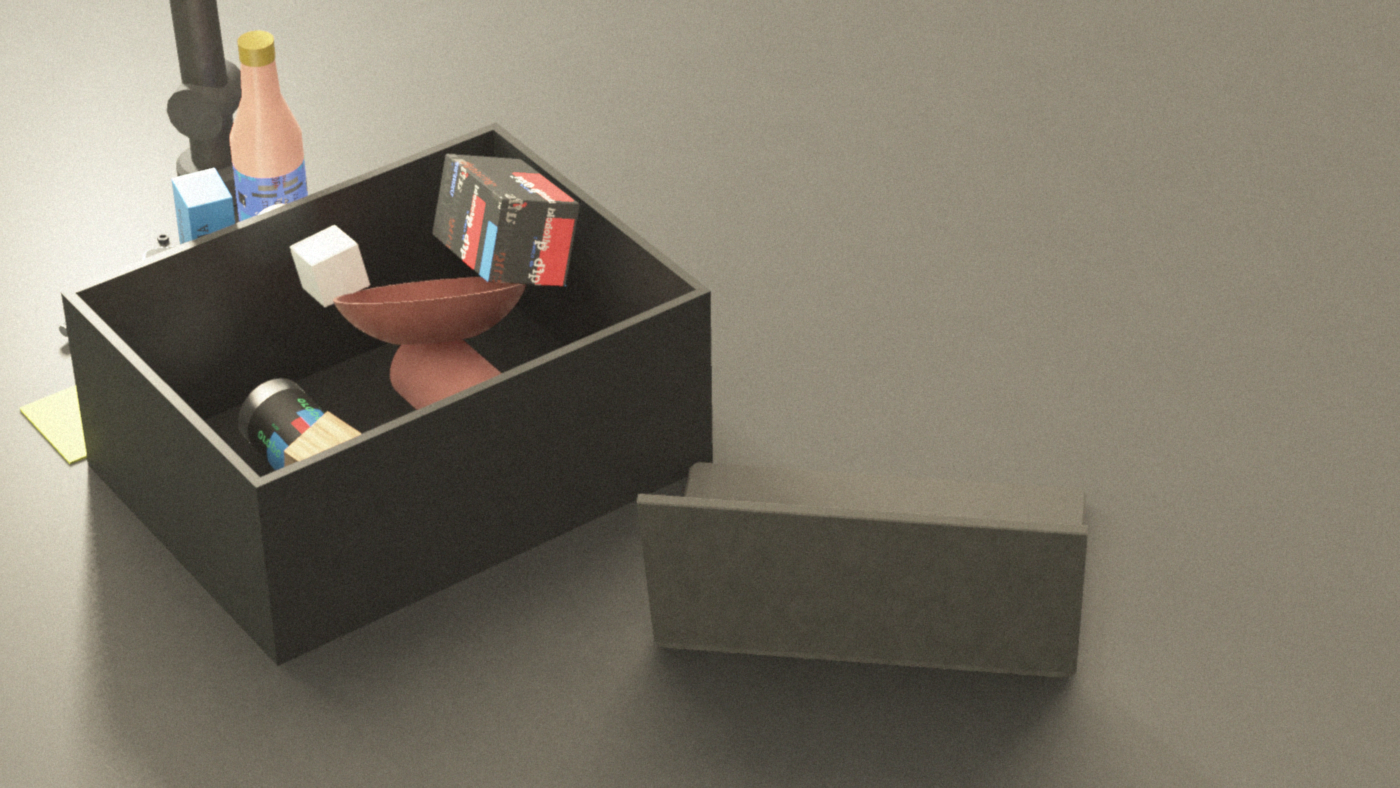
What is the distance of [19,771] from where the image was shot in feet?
7.835

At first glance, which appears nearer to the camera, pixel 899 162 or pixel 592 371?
pixel 592 371

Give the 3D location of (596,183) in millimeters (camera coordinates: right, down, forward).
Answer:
(-93, -188, 2983)

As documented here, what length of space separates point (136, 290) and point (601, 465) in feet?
1.273

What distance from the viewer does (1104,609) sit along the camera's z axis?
98.96 inches

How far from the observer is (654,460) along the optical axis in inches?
102.92

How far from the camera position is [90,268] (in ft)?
9.473

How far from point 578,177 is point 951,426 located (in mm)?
483

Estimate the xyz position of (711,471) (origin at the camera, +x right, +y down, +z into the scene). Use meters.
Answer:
(0.009, 0.061, 2.633)

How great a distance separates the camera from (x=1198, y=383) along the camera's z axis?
107.74 inches

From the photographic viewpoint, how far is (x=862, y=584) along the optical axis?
7.795 feet

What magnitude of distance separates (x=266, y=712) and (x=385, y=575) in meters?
0.140

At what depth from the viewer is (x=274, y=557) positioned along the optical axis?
2417 millimetres

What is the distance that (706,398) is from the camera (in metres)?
2.615

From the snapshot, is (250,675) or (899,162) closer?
(250,675)

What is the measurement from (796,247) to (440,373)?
0.419m

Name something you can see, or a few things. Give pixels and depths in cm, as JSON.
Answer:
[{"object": "laptop", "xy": [868, 569], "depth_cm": 235.8}, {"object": "block", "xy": [329, 265], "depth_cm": 262.2}]
